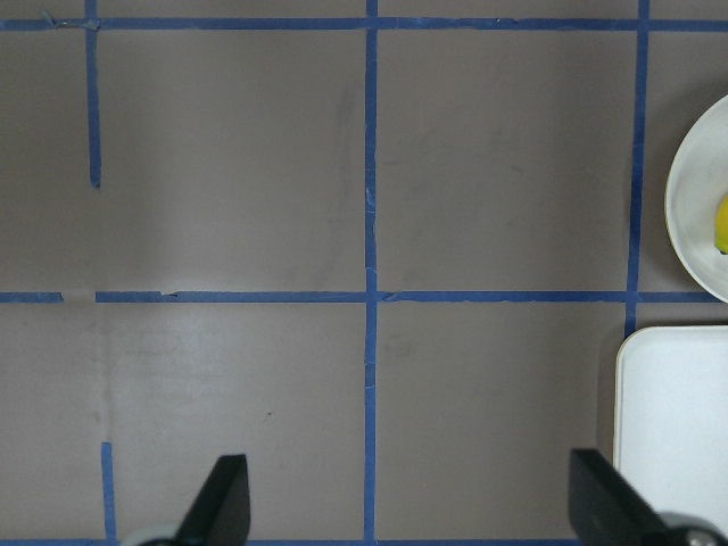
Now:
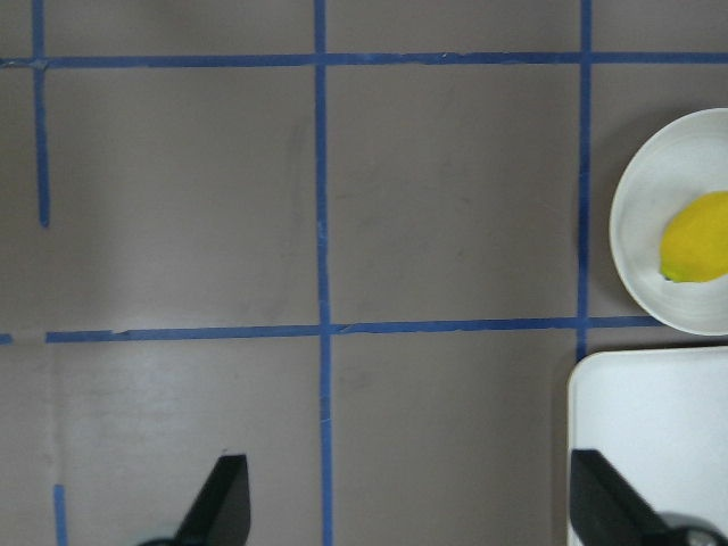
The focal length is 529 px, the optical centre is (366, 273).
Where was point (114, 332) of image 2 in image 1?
[162, 294]
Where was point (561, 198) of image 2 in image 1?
[614, 169]
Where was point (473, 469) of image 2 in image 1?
[516, 441]
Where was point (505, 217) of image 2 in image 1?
[556, 187]
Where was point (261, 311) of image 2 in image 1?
[307, 276]
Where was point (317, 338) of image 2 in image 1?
[363, 305]
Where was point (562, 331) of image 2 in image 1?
[611, 305]
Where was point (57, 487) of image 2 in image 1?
[105, 444]
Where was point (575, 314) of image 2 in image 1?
[624, 288]
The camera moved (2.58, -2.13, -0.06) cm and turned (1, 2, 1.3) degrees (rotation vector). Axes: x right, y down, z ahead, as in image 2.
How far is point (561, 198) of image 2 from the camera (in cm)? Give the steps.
Match in image 1: (614, 169)
Lens distortion: small
With the camera's turn undone = (614, 169) rotated by (-1, -2, -1.3) degrees = (589, 175)
Shift in x = 589 - 561 = 28 px
Pixels from centre = 589 - 366 = 223 px
Depth = (focal length × move right - pixels from centre × move ahead) / shift = (529 × 2.58 - 223 × (-0.06)) / 28 = (1364.82 - (-13.38)) / 28 = 1378.2 / 28 = 49.2 cm
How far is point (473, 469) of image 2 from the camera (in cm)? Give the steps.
Match in image 1: (516, 441)
Lens distortion: small
With the camera's turn undone = (516, 441) rotated by (-1, -2, -1.3) degrees = (501, 446)
Shift in x = 501 - 473 = 28 px
Pixels from centre = 501 - 366 = 135 px
Depth = (focal length × move right - pixels from centre × move ahead) / shift = (529 × 2.58 - 135 × (-0.06)) / 28 = (1364.82 - (-8.1)) / 28 = 1372.92 / 28 = 49.0 cm
